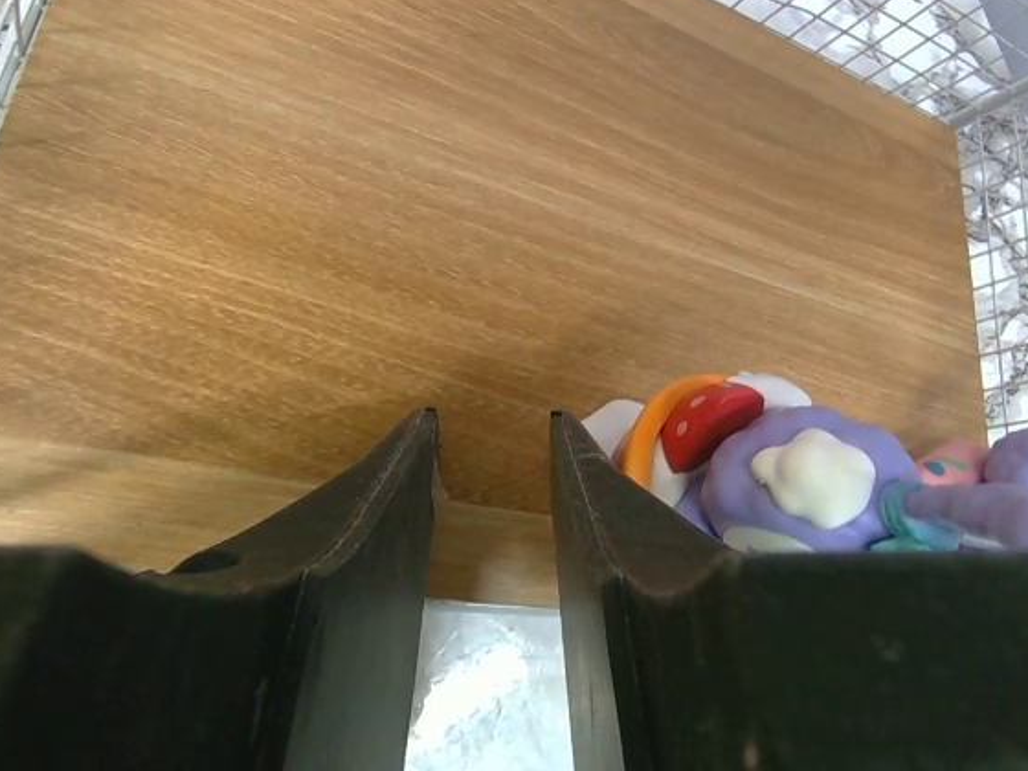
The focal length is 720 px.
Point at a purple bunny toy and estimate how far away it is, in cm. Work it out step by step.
Position in the image: (797, 481)
Endpoints: (705, 478), (918, 478)
Size in pixels = 918 − 705 = 213 px
Real size ≈ 3.1 cm
Distance = focal length × real size / size in pixels = 720 × 3.1 / 213 = 10.5 cm
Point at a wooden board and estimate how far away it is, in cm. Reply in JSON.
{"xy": [357, 156], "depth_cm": 16.2}
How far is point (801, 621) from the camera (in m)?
0.032
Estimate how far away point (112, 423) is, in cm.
12.8
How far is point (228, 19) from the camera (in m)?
0.156
